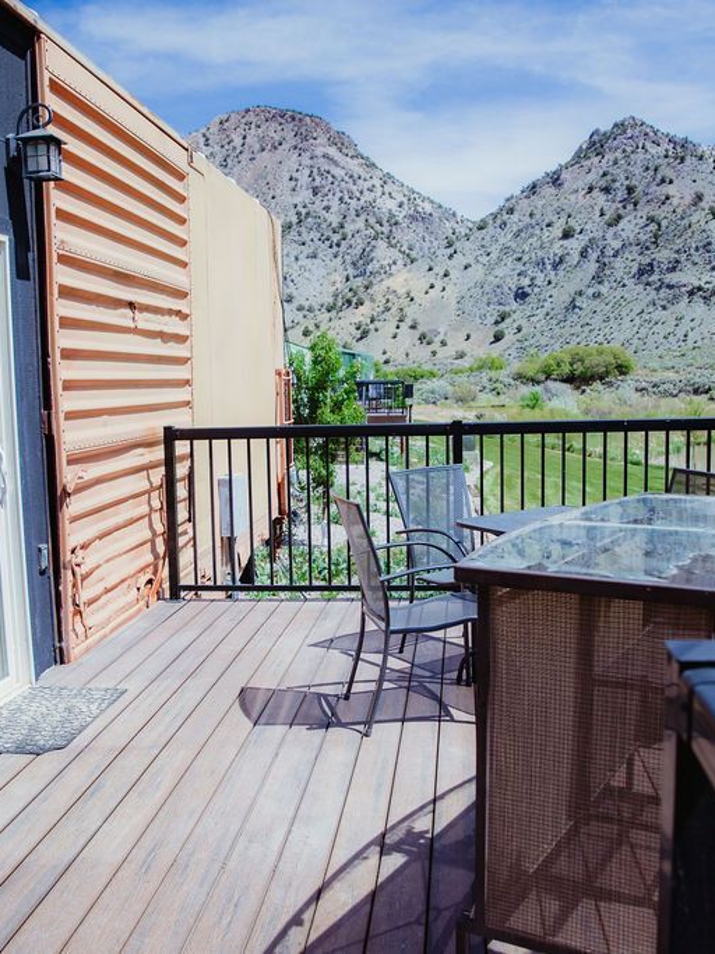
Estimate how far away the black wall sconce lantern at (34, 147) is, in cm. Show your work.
Edges: (34, 101), (35, 182)
True size ≈ 33.9 cm
Size in pixels = sqrt((35 - 34)^2 + (182 - 101)^2) = 81 px
Focal length ≈ 860 px
Distance = focal length * true size / size in pixels = 860 * 33.9 / 81 = 359.9 cm
